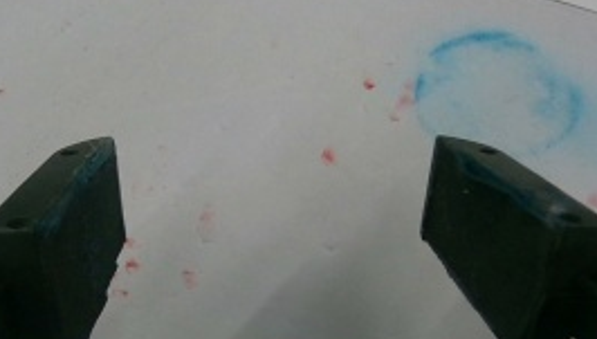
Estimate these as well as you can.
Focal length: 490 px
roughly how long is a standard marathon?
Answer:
about 42.2 km
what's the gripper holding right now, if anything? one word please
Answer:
nothing
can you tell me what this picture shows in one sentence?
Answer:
two dark gripper fingers are open over a pale surface marked with small red spots and a smudgy blue ring.
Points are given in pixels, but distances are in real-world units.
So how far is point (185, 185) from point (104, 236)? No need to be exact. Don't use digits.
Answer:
six centimetres
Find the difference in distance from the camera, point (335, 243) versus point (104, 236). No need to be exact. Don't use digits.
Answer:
four centimetres
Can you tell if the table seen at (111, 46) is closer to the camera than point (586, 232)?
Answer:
no
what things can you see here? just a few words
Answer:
black gripper fingers, pale surface, red spots, blue ring mark
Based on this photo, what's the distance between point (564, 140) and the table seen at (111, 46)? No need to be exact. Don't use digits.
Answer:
sixteen centimetres
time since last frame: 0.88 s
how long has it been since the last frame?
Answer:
it's been 0.88 s since the last frame.
